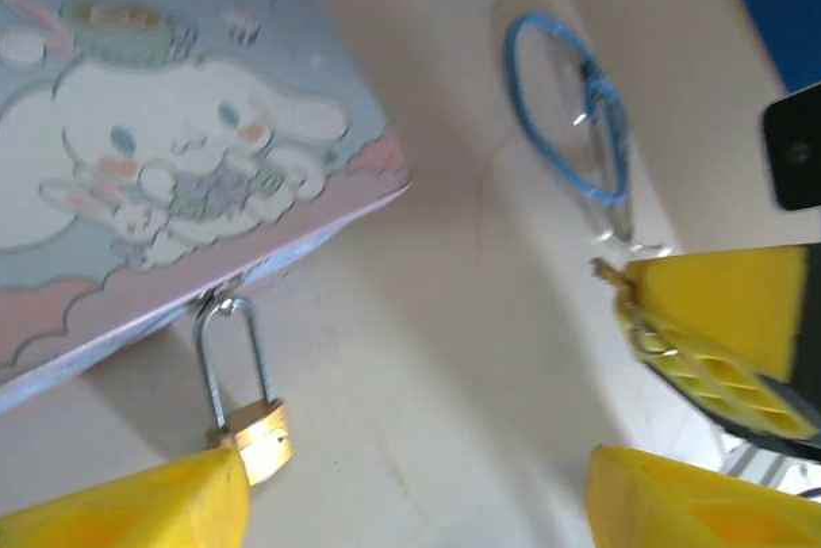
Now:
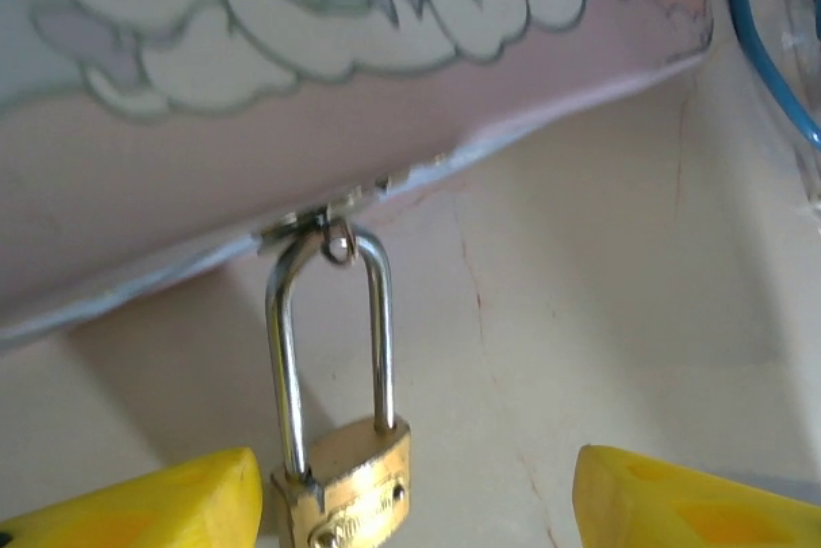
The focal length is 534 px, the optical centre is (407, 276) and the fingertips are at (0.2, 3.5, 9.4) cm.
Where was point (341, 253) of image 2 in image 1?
[226, 309]
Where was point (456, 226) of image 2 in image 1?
[311, 289]
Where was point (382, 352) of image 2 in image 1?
[259, 359]
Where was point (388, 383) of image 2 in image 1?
[267, 376]
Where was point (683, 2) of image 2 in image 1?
[390, 164]
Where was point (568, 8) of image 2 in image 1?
[316, 189]
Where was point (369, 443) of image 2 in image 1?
[260, 411]
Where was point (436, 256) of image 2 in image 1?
[298, 308]
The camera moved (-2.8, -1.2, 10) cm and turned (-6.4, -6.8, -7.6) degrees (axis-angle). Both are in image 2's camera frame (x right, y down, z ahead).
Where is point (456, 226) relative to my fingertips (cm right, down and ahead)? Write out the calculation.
Match in image 1: (311, 289)
Lens distortion: small
Corrected for the turn = (311, 289) rotated by (6.4, 6.8, 7.6) degrees = (378, 221)
Shift in x = 378 - 456 = -78 px
Pixels from centre = 378 - 407 = -29 px
Depth = (focal length × move right - pixels from centre × move ahead) / shift = (534 × (-2.8) - (-29) × 10) / (-78) = (-1495.2 - (-290)) / (-78) = -1205.2 / (-78) = 15.5 cm
Right of the camera = (x - centre x) × depth / focal length = (456 - 407) × 15.5 / 534 = 1.4 cm
Down from the camera = (y - centre y) × depth / focal length = (226 - 276) × 15.5 / 534 = -1.5 cm
From the fingertips = (right, down, depth) - fingertips = (1.4, -1.5, 15.5) - (0.2, 3.5, 9.4) = (1.2, -5.0, 6.1) cm
Would the fingertips close on that exact spot? no
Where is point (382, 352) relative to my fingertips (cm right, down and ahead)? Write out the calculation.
Match in image 1: (259, 359)
Lens distortion: small
Corrected for the turn = (259, 359) rotated by (6.4, 6.8, 7.6) degrees = (321, 282)
Shift in y = 282 - 352 = -70 px
Pixels from centre = 282 - 276 = 6 px
Depth = (focal length × move down - pixels from centre × move ahead) / shift = (534 × (-1.2) - 6 × 10) / (-70) = (-640.8 - 60) / (-70) = -700.8 / (-70) = 10.0 cm
Right of the camera = (x - centre x) × depth / focal length = (382 - 407) × 10.0 / 534 = -0.5 cm
Down from the camera = (y - centre y) × depth / focal length = (352 - 276) × 10.0 / 534 = 1.4 cm
From the fingertips = (right, down, depth) - fingertips = (-0.5, 1.4, 10.0) - (0.2, 3.5, 9.4) = (-0.7, -2.1, 0.6) cm
Would the fingertips close on that exact spot? maybe
